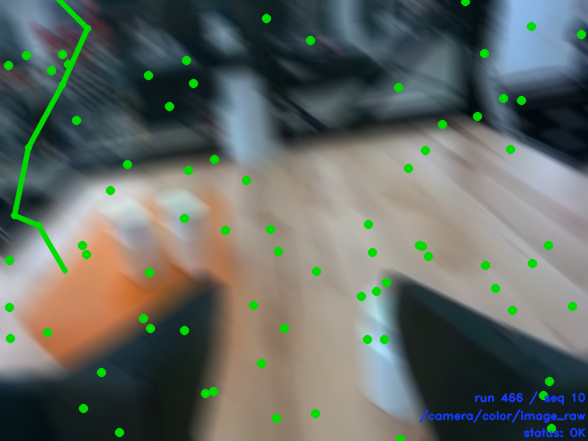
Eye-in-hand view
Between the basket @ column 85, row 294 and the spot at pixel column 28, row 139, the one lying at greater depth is the spot at pixel column 28, row 139.
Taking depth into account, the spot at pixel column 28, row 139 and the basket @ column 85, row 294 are 3242 millimetres apart.
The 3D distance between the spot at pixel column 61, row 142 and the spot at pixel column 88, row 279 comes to 3135 millimetres.
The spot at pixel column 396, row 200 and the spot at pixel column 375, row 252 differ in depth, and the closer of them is the spot at pixel column 375, row 252.
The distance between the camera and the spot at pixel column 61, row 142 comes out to 2942 millimetres.
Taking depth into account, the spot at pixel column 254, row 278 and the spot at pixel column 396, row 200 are 190 millimetres apart.
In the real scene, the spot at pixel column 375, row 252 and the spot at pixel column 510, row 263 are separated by 110 millimetres, point to point.
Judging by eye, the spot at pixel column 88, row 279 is 332 millimetres from the camera.
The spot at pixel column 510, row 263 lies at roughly 339 millimetres from the camera.
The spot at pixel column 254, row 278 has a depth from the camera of 357 millimetres.
